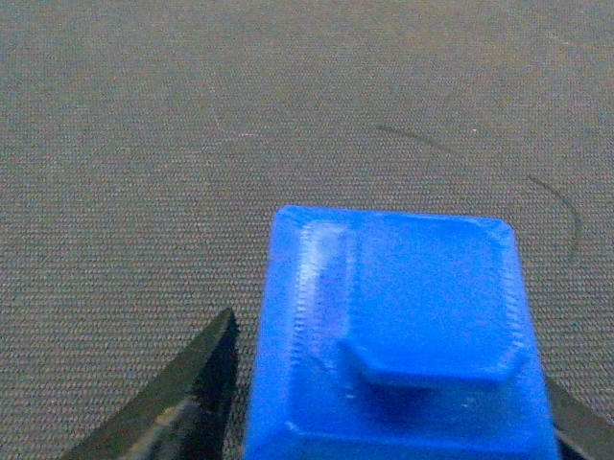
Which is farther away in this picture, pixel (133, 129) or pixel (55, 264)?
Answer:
pixel (133, 129)
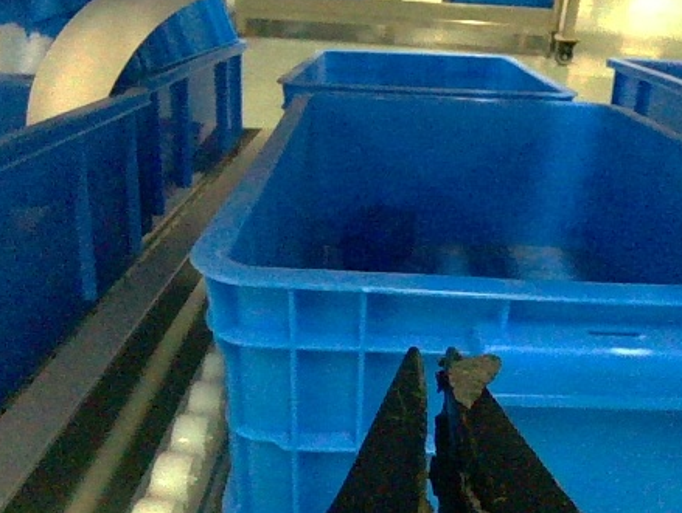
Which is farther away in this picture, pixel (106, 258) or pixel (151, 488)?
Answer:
pixel (106, 258)
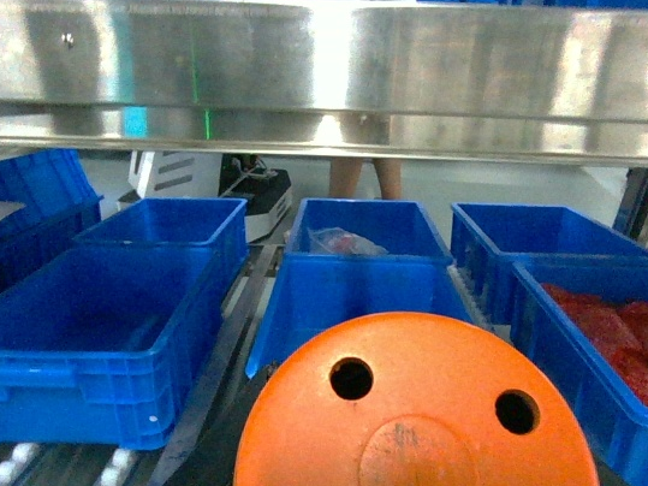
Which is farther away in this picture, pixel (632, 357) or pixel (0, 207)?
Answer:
pixel (0, 207)
